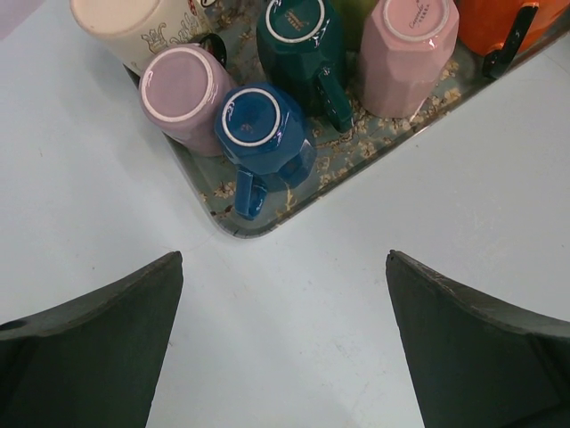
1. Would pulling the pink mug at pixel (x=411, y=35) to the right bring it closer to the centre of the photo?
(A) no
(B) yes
(A)
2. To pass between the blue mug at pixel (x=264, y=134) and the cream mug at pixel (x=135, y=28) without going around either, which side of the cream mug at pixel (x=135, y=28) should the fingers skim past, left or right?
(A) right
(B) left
(A)
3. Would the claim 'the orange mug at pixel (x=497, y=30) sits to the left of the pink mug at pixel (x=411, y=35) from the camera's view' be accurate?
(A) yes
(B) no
(B)
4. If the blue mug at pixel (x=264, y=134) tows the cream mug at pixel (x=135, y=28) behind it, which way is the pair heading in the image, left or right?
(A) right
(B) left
(A)
